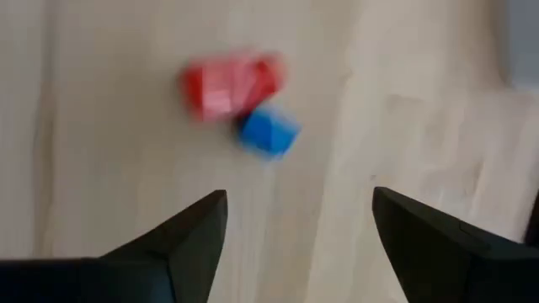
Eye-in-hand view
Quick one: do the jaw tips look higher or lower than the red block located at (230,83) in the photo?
lower
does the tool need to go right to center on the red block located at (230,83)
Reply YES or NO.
NO
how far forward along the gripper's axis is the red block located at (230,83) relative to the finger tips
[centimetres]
7 cm
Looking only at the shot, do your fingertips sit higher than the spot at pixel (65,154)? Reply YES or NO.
NO
